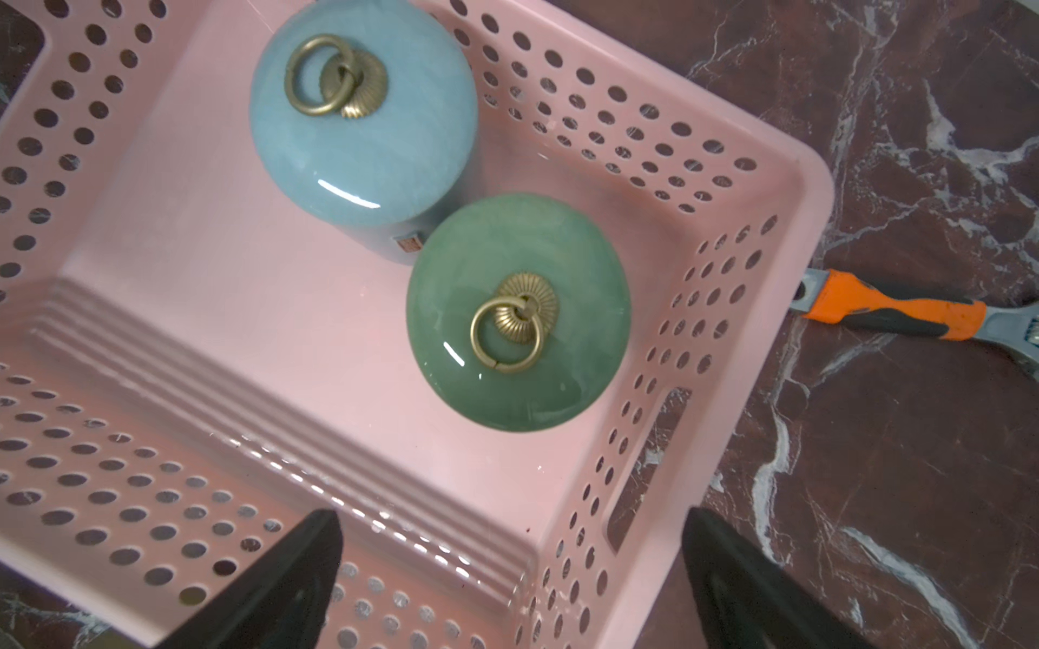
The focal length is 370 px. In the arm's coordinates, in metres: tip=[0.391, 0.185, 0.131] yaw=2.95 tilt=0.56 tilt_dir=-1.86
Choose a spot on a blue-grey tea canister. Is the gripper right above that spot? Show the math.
Blue-grey tea canister: at (362, 102)
Where the gripper would land: (500, 434)
Error right in the picture ≈ -0.048 m
Error up in the picture ≈ 0.118 m
Picture right, in the arm's axes = (cos(yaw), sin(yaw)) = (cos(2.95), sin(2.95)) = (-0.982, 0.190)
Picture up, in the arm's axes = (-sin(yaw), cos(yaw)) = (-0.190, -0.982)
Move = error right * picture right + error up * picture up = -0.048 * (-0.982, 0.190) + 0.118 * (-0.190, -0.982) = (0.025, -0.125) m
Target = tip + move = (0.391, 0.185) + (0.025, -0.125) = (0.416, 0.060) m
Length of the move = sqrt(0.025^2 + (-0.125)^2) = 0.127 m
Lined up (within 0.02 m)? 0.127 >= 0.02, so no
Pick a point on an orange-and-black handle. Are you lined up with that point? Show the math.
Orange-and-black handle: at (849, 303)
Where the gripper would land: (500, 434)
Error right in the picture ≈ 0.194 m
Error up in the picture ≈ 0.070 m
Picture right, in the arm's axes = (cos(yaw), sin(yaw)) = (cos(2.95), sin(2.95)) = (-0.982, 0.190)
Picture up, in the arm's axes = (-sin(yaw), cos(yaw)) = (-0.190, -0.982)
Move = error right * picture right + error up * picture up = 0.194 * (-0.982, 0.190) + 0.070 * (-0.190, -0.982) = (-0.204, -0.032) m
Target = tip + move = (0.391, 0.185) + (-0.204, -0.032) = (0.187, 0.153) m
Length of the move = sqrt((-0.204)^2 + (-0.032)^2) = 0.206 m
Lined up (within 0.02 m)? 0.206 >= 0.02, so no
